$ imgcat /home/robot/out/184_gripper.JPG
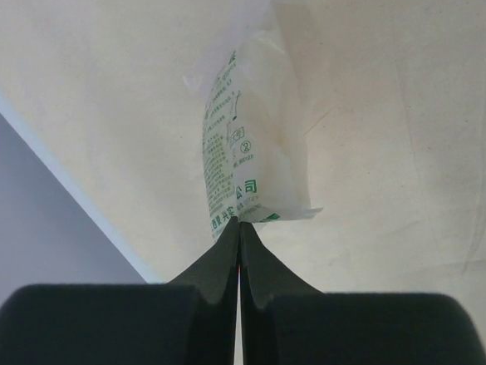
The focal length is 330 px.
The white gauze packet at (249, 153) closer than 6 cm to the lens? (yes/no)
no
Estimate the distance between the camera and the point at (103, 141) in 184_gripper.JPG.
28.5 cm
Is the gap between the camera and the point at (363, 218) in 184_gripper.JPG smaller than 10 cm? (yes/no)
no
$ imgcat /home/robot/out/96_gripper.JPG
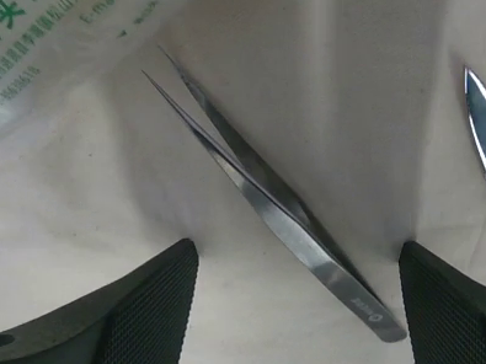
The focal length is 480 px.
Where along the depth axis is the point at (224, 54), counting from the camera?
10.6 cm
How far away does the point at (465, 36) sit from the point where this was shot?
9.5 cm
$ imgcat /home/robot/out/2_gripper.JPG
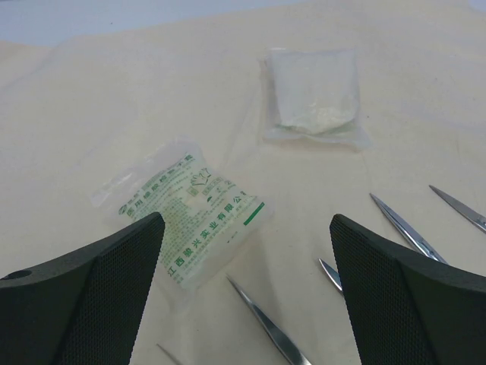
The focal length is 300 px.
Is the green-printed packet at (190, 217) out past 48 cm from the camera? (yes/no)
no
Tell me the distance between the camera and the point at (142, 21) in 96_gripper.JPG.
7.4 cm
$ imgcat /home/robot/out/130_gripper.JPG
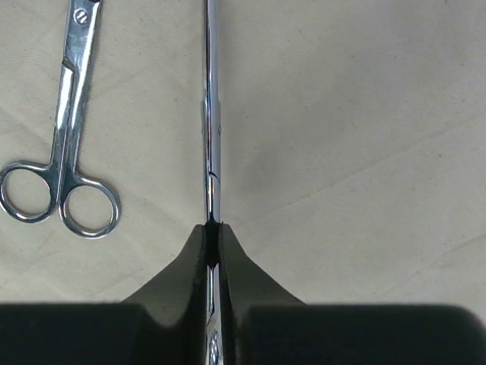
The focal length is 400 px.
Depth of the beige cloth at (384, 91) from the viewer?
14.8 cm
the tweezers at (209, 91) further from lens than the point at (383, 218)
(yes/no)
no
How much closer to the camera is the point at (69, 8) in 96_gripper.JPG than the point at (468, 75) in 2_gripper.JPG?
24.3 cm
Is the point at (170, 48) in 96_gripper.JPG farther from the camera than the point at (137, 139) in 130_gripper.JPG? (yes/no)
no
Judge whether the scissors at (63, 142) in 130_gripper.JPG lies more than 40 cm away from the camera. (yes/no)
no
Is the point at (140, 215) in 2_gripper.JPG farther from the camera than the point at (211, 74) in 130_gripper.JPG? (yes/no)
yes
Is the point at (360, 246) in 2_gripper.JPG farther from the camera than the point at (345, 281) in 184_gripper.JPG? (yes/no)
no
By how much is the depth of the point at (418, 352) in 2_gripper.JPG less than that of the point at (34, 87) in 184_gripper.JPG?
20.9 cm
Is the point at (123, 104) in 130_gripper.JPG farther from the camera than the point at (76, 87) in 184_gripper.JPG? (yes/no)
no
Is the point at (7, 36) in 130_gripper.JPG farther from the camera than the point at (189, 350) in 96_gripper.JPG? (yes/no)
no
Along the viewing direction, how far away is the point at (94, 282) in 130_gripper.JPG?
17.7 cm
